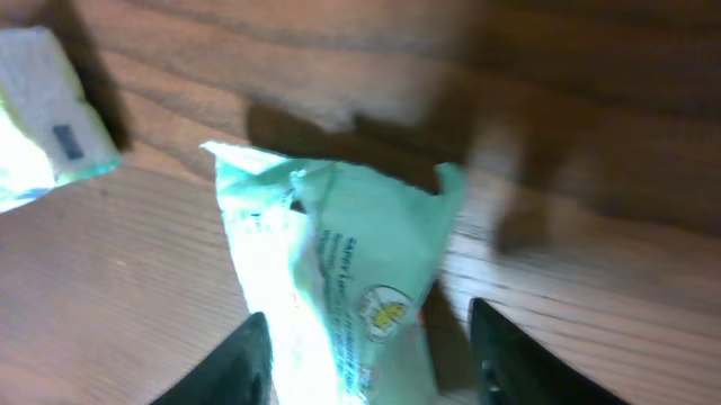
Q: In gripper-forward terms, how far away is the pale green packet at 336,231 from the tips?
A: 1.2 centimeters.
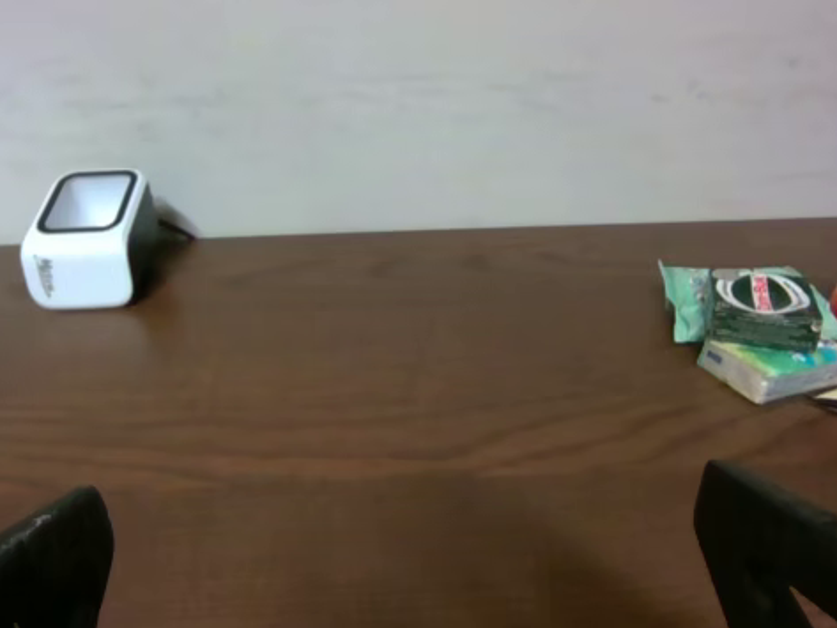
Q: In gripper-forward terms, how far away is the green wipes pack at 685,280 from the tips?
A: 34.8 centimeters.
